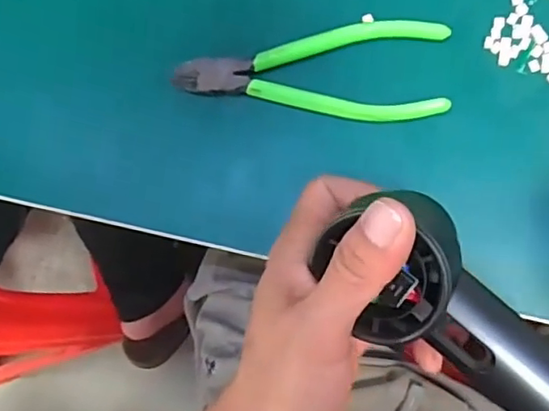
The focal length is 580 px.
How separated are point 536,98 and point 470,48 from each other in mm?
45

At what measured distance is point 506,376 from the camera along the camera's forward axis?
0.226m

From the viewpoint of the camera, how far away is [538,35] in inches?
11.93

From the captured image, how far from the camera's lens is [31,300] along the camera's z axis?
2.706 ft

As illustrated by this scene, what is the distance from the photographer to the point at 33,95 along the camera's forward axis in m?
0.552

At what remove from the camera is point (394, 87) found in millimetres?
320

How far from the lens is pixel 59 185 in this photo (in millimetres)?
592

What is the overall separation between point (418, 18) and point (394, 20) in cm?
1.4

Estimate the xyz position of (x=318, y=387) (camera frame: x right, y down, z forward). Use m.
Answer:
(0.017, 0.070, 0.218)

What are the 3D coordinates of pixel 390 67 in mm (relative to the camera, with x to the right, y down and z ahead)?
(66, -77, 319)

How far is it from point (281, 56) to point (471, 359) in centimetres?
19.2

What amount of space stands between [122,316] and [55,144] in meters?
0.413

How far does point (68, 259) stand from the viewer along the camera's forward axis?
110.4 centimetres

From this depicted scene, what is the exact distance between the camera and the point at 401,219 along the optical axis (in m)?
0.207

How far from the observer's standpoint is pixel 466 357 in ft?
0.758

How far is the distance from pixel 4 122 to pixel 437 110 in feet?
1.326

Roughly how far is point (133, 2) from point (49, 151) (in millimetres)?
164

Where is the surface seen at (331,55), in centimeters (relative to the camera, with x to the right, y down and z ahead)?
(3.3, -8.5, 32.4)
